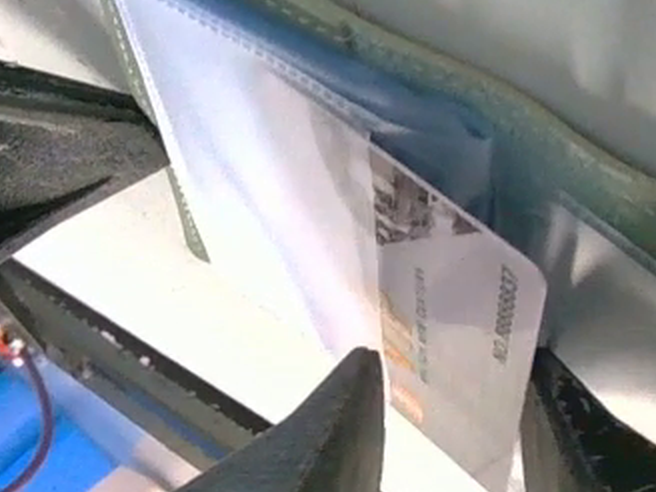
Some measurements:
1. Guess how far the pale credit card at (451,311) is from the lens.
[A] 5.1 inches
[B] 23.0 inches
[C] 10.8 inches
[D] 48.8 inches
[A] 5.1 inches
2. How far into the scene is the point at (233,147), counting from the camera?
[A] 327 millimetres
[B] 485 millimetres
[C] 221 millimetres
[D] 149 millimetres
[D] 149 millimetres
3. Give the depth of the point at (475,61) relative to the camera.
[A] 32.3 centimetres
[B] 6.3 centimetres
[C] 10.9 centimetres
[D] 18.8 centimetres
[C] 10.9 centimetres
